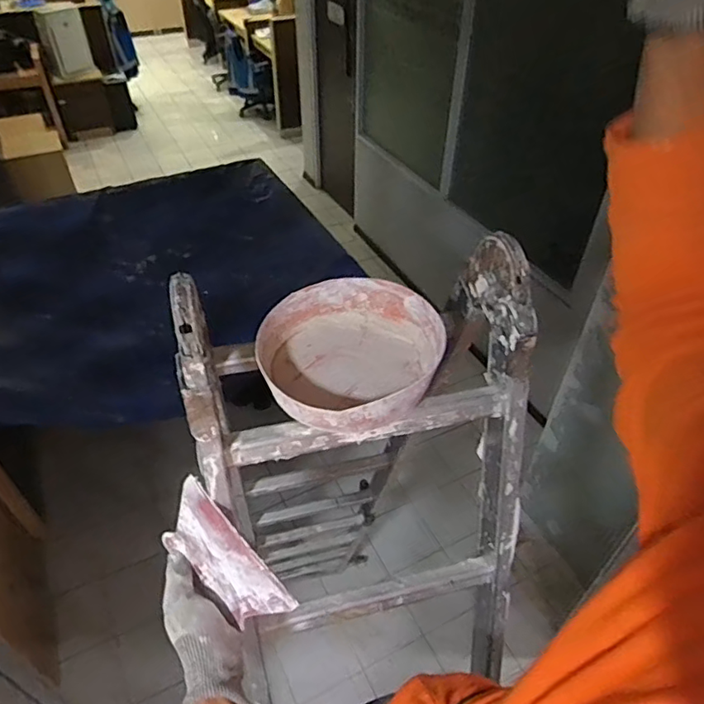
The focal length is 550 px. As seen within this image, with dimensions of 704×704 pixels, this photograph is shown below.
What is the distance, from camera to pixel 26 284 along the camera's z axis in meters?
2.44

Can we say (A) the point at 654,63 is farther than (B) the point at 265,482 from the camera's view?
No

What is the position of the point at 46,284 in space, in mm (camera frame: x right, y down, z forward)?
(-1376, -304, 2486)

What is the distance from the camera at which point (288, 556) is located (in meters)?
1.96

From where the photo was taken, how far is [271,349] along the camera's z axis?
0.66 m

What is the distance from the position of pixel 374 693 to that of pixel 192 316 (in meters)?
2.14

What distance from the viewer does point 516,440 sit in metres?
0.65

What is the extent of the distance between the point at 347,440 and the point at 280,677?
6.502 feet

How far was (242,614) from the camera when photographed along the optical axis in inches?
23.83

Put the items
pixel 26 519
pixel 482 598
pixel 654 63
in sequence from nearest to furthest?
pixel 654 63
pixel 482 598
pixel 26 519

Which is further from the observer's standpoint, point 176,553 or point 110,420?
point 110,420

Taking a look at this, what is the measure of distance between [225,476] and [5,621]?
83.78 inches

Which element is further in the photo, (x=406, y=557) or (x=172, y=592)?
(x=406, y=557)

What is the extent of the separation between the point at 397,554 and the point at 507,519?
206.4 cm

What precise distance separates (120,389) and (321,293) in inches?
86.42

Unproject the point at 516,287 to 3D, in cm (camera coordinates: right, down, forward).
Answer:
(17.3, -6.8, 58.0)

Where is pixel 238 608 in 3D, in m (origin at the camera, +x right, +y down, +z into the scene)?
(-0.125, 0.283, 0.608)

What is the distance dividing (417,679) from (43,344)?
2254mm

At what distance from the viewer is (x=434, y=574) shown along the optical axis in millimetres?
753

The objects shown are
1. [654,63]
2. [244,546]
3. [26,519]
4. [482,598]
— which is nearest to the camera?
[654,63]

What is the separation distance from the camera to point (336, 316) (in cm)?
71.1

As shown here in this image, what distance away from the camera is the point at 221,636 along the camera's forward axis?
1.907 feet

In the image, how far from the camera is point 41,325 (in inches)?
94.03
